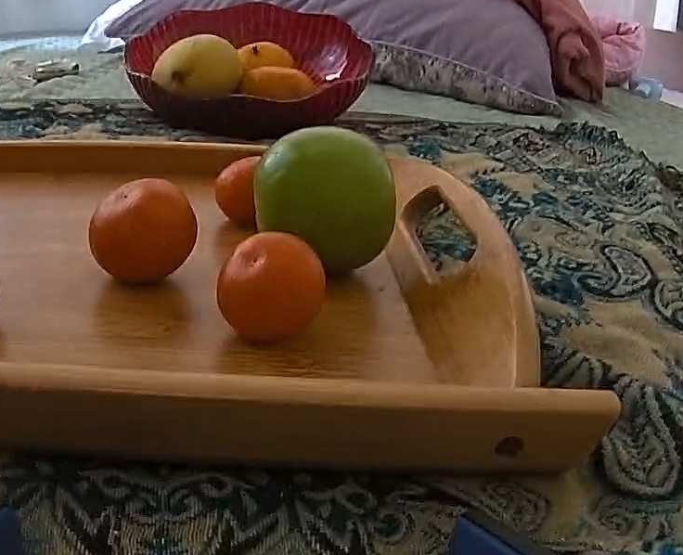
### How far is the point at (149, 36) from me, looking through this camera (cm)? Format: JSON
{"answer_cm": 60.7}

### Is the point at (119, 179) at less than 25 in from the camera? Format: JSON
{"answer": true}

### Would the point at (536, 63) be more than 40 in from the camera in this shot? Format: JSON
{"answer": false}

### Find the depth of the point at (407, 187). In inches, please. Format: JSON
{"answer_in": 13.3}

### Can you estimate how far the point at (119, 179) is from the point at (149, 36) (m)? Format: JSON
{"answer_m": 0.306}

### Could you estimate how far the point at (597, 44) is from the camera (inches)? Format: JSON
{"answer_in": 38.5}

